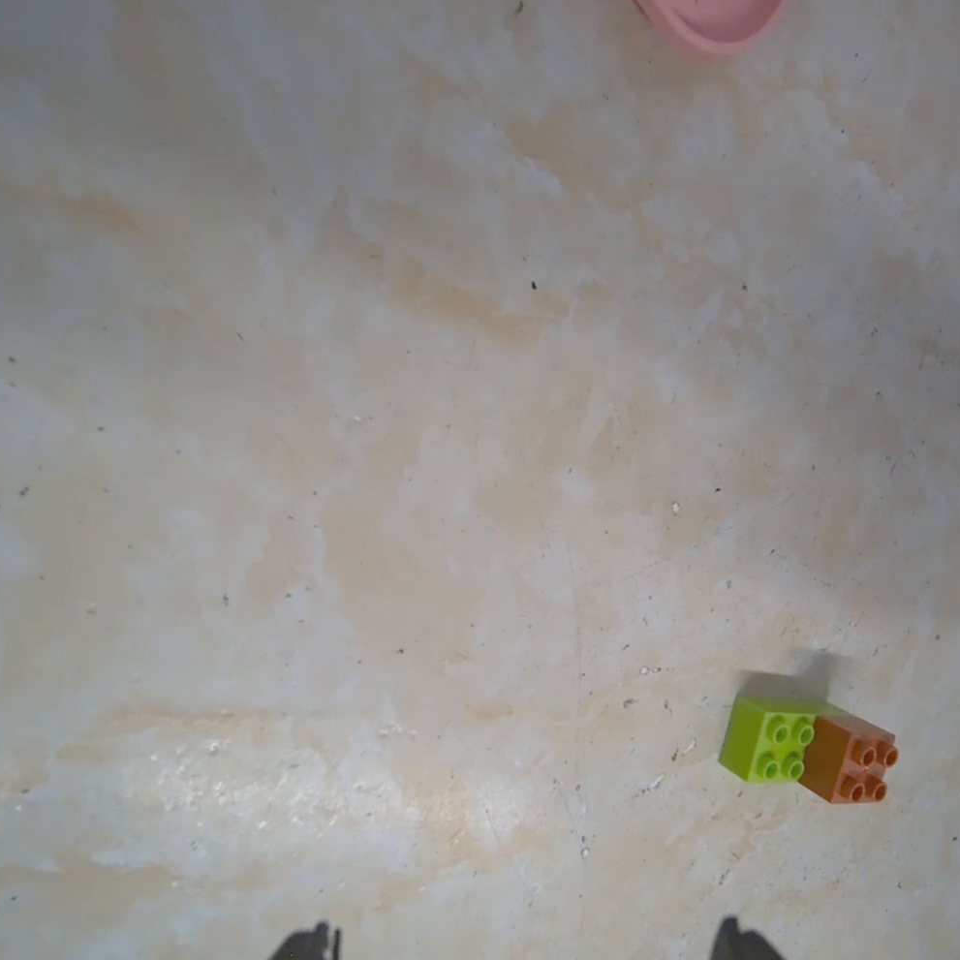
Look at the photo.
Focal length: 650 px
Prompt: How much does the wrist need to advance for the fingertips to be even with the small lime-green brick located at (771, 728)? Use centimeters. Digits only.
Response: 16.4

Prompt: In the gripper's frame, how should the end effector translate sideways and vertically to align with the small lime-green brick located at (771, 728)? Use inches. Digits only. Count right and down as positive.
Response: 4.6, 3.8

